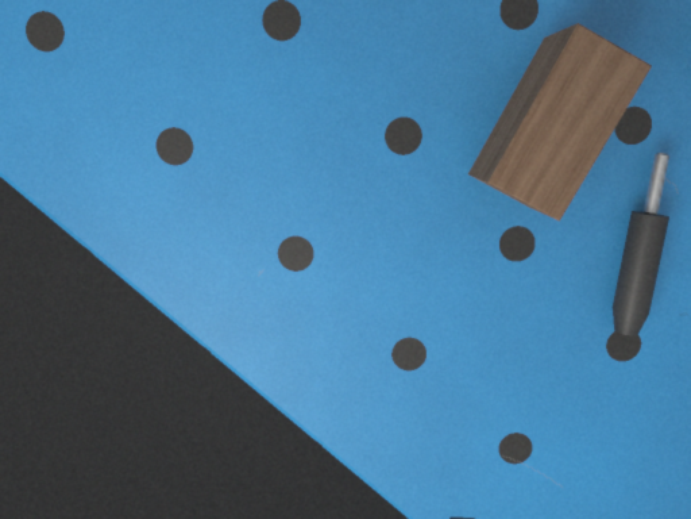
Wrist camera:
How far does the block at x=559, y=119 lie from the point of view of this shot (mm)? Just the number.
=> 166
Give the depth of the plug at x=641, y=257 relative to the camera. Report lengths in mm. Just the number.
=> 193
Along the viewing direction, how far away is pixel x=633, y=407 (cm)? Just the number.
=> 21.3
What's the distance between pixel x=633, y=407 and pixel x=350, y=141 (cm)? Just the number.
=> 12.5
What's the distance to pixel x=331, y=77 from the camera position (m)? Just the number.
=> 0.192
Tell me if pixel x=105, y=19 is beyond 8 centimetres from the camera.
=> Yes
